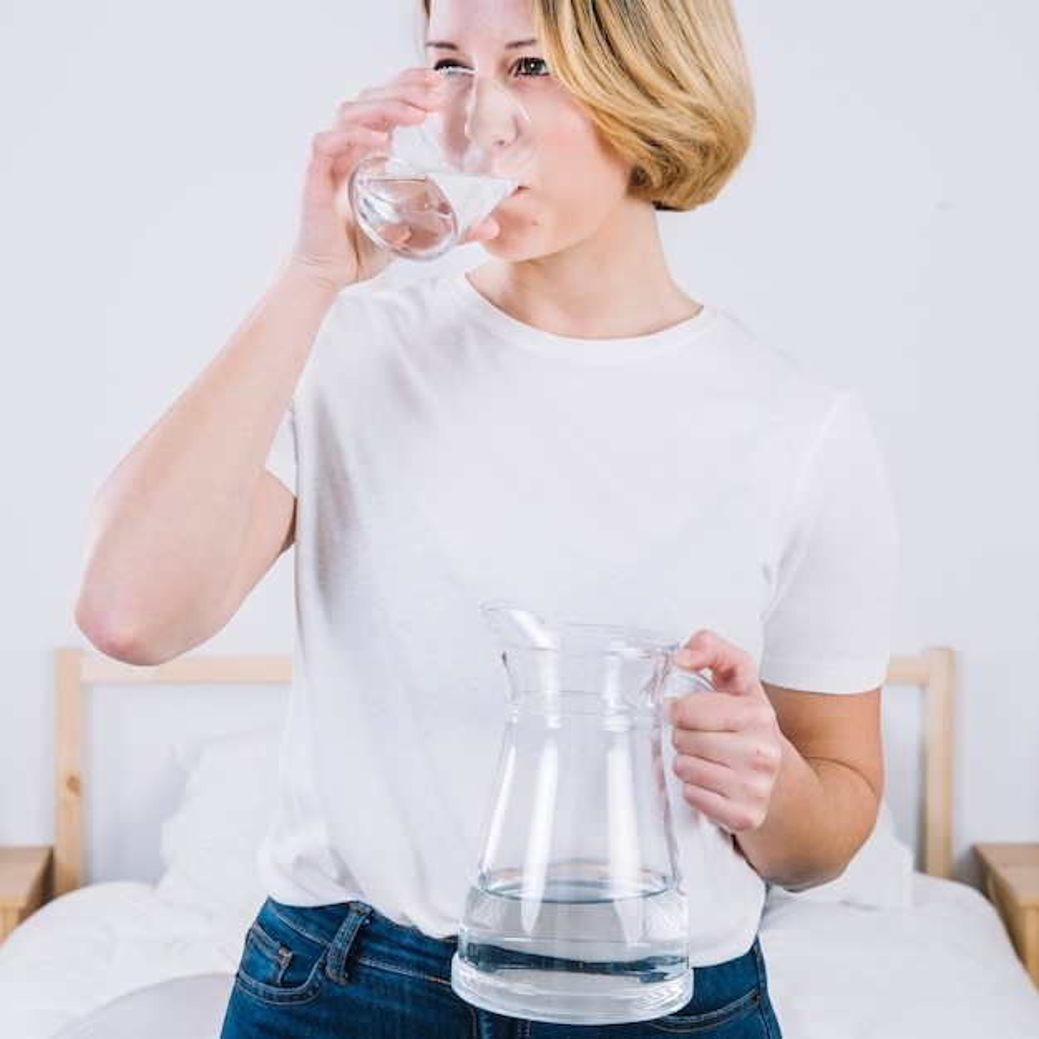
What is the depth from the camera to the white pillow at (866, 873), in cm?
254.9
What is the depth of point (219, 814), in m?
2.643
